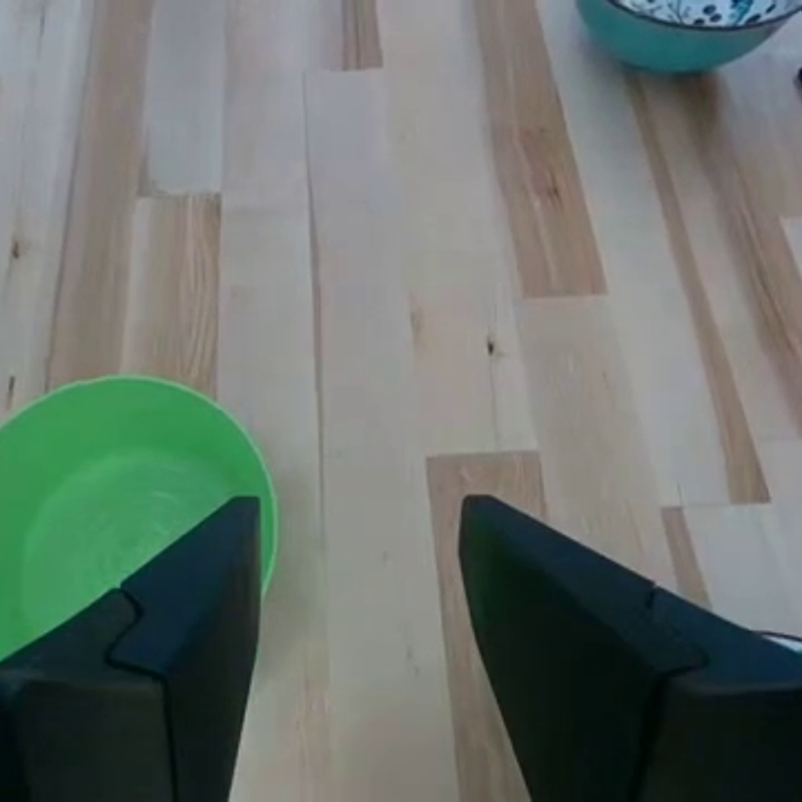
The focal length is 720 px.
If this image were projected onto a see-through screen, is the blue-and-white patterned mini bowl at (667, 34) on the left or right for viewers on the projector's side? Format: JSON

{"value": "right"}

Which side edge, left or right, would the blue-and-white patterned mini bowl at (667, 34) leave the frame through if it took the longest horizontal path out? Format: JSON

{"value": "left"}

